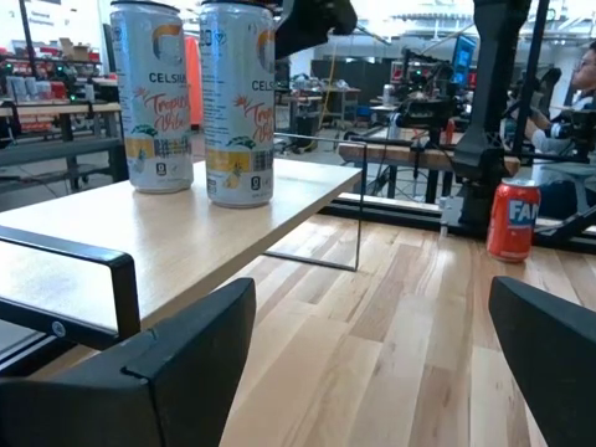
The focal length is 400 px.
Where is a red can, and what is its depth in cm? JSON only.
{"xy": [515, 205], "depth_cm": 61.2}
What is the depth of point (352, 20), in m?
0.407
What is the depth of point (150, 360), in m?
0.063
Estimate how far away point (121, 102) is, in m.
0.342
